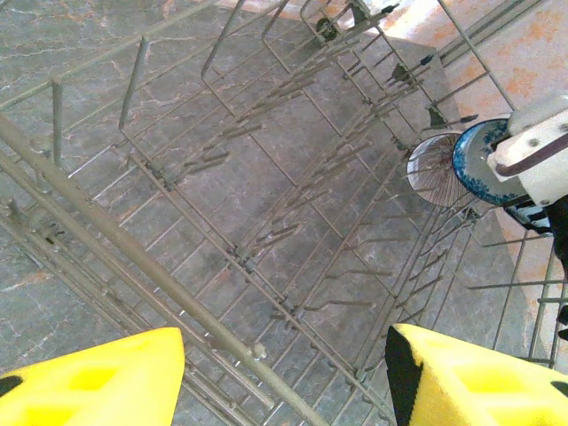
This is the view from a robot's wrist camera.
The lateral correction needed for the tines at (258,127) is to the left.
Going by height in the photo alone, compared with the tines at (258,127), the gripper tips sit lower.
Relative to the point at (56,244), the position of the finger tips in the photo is lower.
